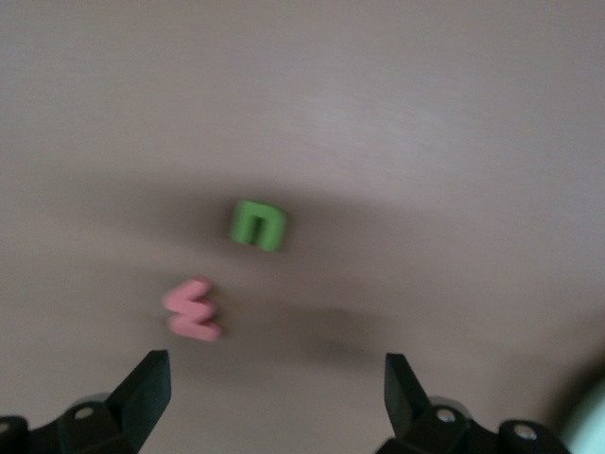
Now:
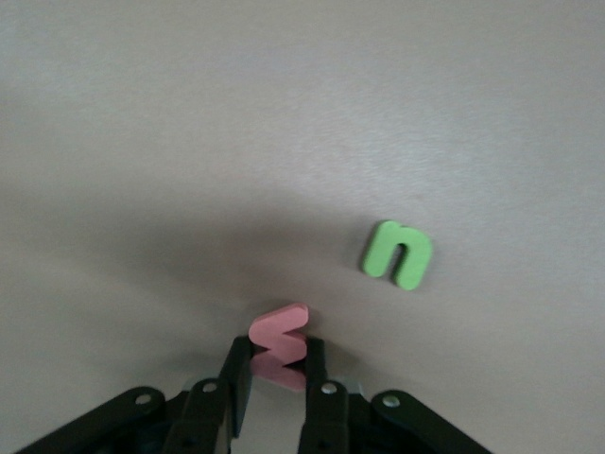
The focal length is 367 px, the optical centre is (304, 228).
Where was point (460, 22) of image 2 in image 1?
[283, 37]
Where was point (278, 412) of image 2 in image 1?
[191, 351]
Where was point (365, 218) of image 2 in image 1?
[232, 200]
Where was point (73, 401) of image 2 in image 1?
[42, 359]
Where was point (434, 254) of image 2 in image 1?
[288, 221]
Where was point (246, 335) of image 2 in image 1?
[158, 297]
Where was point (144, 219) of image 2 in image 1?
[69, 220]
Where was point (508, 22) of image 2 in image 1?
[320, 32]
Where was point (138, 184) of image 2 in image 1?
[60, 194]
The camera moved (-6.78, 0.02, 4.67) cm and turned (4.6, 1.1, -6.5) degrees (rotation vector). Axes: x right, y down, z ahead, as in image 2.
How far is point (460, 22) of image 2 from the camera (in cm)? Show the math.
Same point in image 1: (283, 37)
Lens distortion: small
With the camera's turn undone = (283, 37) rotated by (-4.6, -1.1, 6.5) degrees = (296, 71)
Parallax in x = 296 - 460 = -164 px
Pixels from centre = 296 - 304 = -8 px
Depth = (focal length × move right - pixels from centre × move ahead) / parallax = (367 × (-6.78) - (-8) × 4.67) / (-164) = (-2488.26 - (-37.36)) / (-164) = -2450.9 / (-164) = 14.9 cm
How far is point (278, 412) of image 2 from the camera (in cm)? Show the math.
Same point in image 1: (191, 351)
Lens distortion: small
With the camera's turn undone = (191, 351) rotated by (-4.6, -1.1, 6.5) degrees = (164, 371)
Parallax in x = 164 - 278 = -114 px
Pixels from centre = 164 - 304 = -140 px
Depth = (focal length × move right - pixels from centre × move ahead) / parallax = (367 × (-6.78) - (-140) × 4.67) / (-114) = (-2488.26 - (-653.8)) / (-114) = -1834.46 / (-114) = 16.1 cm
